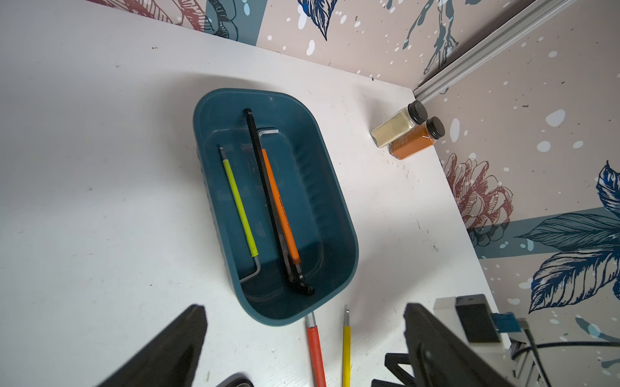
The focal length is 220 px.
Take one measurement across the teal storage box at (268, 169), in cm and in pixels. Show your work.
Real size ≈ 24.8 cm
Endpoints: (245, 89), (309, 312)
Size in pixels = √((309 − 245)² + (312 − 89)²) = 232 px
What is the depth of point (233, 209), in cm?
27.6
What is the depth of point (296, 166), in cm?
34.6
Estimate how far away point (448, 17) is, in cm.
50.9
